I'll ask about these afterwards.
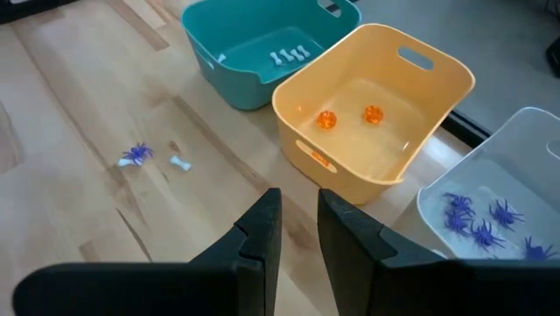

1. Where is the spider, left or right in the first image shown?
right
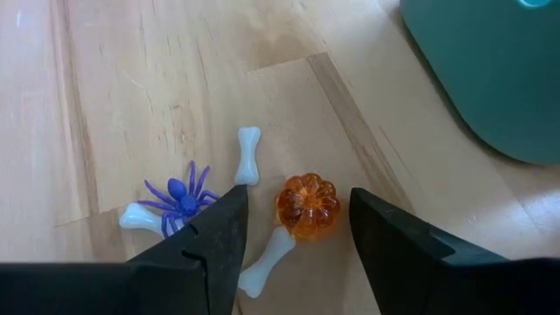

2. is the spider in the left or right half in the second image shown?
left
